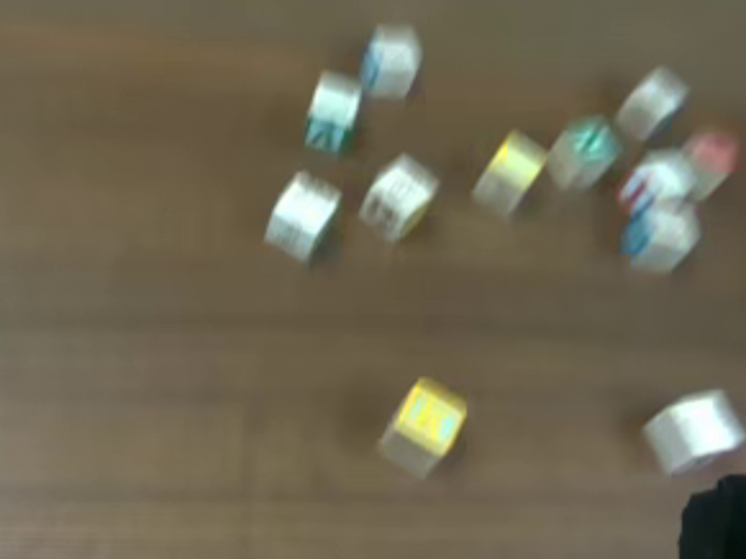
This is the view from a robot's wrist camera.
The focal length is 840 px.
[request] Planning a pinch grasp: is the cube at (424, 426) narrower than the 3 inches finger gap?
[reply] Yes
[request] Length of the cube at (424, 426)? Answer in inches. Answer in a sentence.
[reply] It's about 1.8 inches long.
